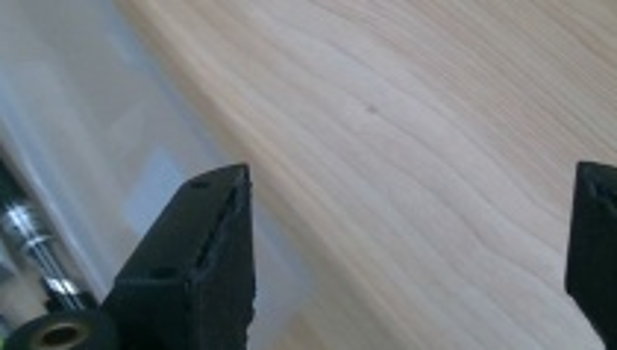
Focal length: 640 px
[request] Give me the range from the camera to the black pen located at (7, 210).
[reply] I'd say 0.226 m.
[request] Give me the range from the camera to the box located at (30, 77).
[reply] I'd say 0.263 m.
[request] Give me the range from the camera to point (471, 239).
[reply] I'd say 0.233 m.
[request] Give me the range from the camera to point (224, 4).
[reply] I'd say 0.281 m.
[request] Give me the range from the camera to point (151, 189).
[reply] I'd say 0.241 m.
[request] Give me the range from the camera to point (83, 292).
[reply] I'd say 0.221 m.
